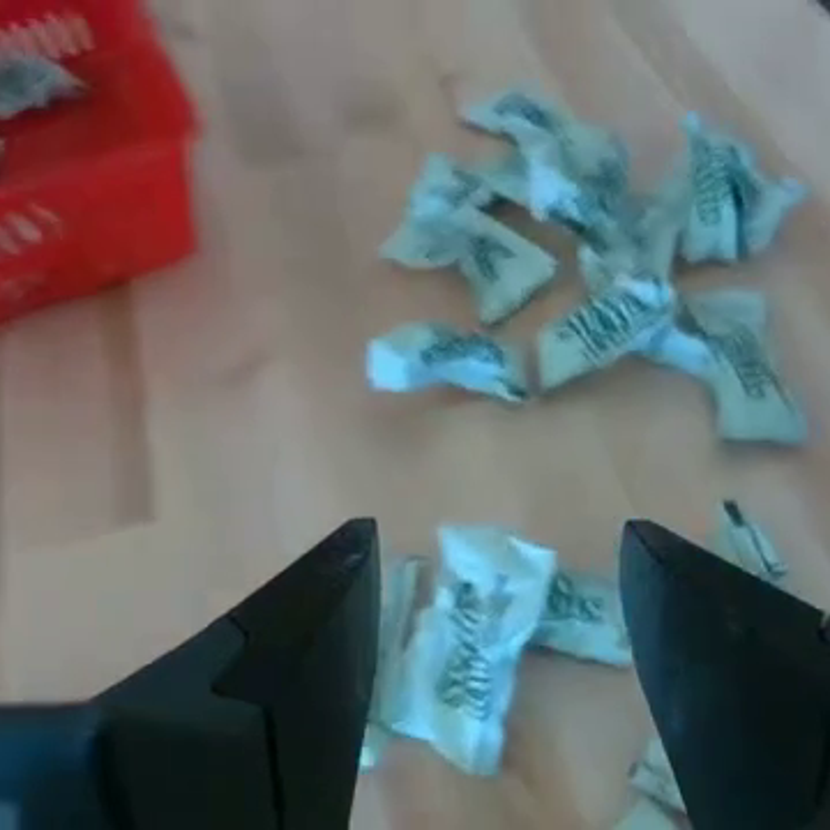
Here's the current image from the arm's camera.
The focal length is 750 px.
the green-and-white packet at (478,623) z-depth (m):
0.17
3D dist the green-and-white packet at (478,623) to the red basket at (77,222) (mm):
164
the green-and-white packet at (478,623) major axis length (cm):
6
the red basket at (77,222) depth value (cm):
22
